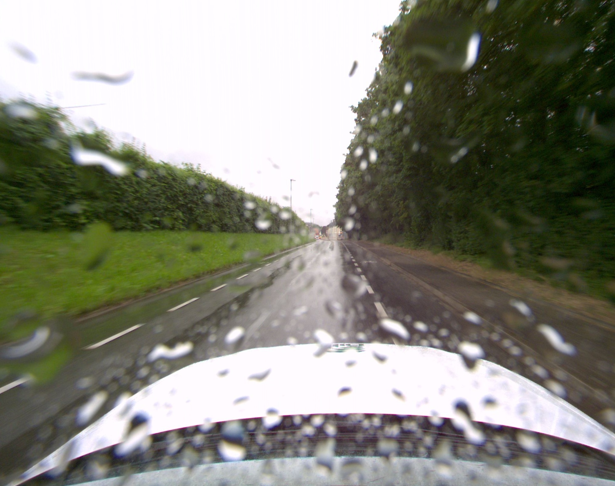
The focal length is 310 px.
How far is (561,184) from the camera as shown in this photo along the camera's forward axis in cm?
536

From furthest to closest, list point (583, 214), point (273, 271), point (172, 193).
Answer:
point (172, 193)
point (273, 271)
point (583, 214)

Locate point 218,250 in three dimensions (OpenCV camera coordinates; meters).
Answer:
(-4.19, 0.34, 15.15)

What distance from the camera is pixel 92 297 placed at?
6553mm

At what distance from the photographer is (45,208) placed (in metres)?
8.89

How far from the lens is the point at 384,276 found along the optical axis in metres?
9.87

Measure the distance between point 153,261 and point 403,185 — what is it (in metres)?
11.7

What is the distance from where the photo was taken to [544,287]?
6.32 m

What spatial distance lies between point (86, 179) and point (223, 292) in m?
6.02

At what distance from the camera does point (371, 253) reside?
801 inches

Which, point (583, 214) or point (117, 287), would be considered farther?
point (117, 287)

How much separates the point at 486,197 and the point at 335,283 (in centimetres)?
523

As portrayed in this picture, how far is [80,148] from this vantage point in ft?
32.6

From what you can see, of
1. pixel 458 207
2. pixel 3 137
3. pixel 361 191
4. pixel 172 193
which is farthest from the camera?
pixel 361 191

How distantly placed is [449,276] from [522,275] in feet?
6.22

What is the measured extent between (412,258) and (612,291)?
9387 millimetres

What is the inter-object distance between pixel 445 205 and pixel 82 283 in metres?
11.5

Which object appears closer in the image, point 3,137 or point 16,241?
point 16,241

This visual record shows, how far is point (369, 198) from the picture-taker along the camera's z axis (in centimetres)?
2498

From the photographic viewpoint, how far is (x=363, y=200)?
28.5 m

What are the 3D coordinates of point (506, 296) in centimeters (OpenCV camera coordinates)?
(411, 109, 599)

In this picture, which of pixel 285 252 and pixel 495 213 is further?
pixel 285 252

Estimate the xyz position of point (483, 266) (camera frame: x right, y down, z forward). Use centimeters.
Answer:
(571, 76, 943)
